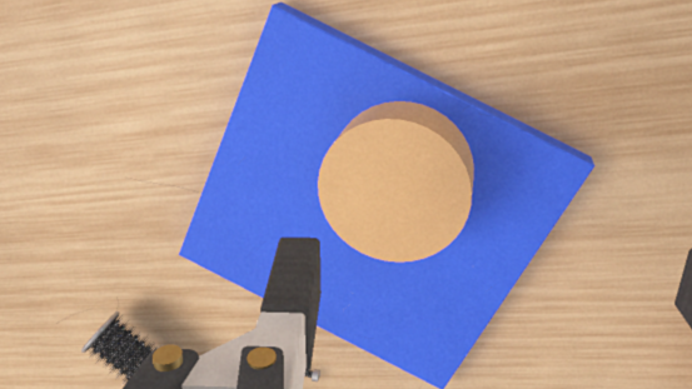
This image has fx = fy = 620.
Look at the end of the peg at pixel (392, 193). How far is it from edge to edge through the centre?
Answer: 0.045m
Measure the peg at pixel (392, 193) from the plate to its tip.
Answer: 0.019m
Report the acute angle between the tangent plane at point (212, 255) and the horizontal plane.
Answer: 0°
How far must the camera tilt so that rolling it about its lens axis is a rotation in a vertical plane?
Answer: 63°
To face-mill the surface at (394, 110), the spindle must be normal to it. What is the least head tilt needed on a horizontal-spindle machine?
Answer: 0°
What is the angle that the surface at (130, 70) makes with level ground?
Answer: 0°
